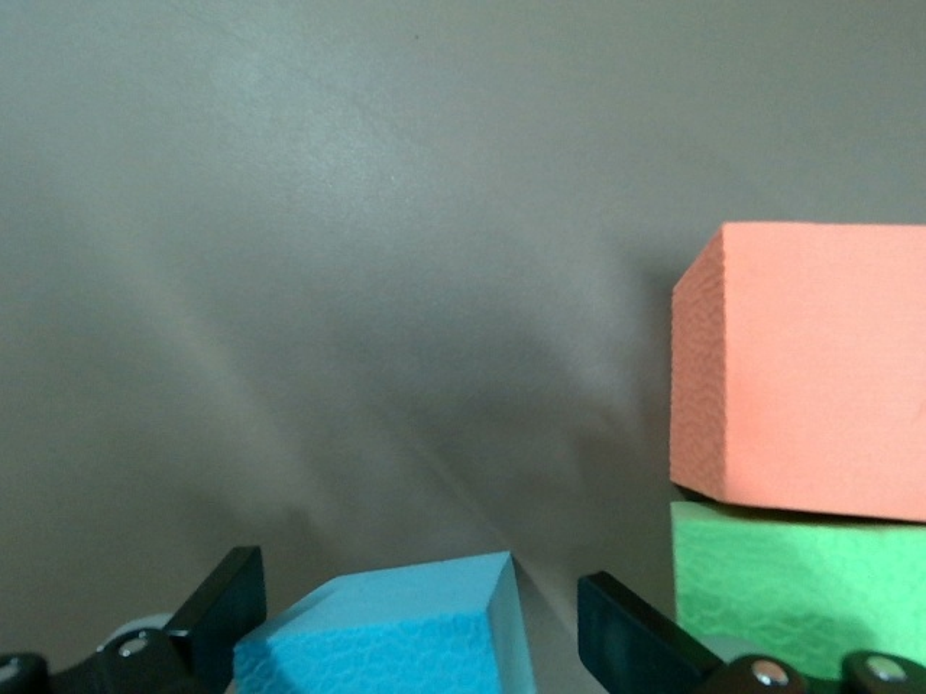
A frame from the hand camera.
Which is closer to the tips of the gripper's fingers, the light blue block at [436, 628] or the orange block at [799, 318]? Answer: the light blue block
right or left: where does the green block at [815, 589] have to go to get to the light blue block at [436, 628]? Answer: left
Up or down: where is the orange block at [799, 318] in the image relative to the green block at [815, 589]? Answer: up
